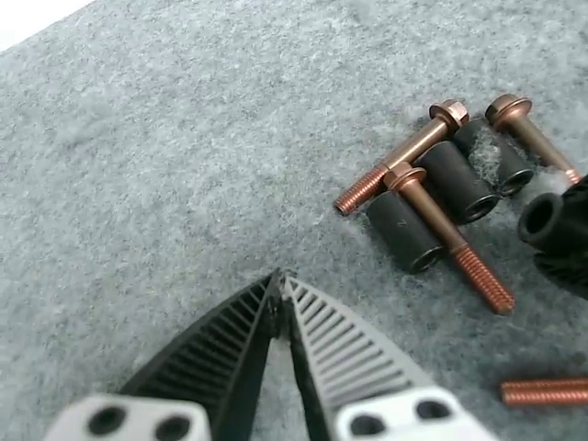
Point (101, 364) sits 198 millimeters from the camera.
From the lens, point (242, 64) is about 277 millimeters away.
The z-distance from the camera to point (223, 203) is 223 millimeters.
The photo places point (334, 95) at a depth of 239 millimeters.
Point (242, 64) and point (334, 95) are 76 millimeters apart.
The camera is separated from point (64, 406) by 193 millimeters.
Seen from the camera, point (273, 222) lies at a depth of 209 millimeters.
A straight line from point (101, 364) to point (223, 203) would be 98 millimeters long.
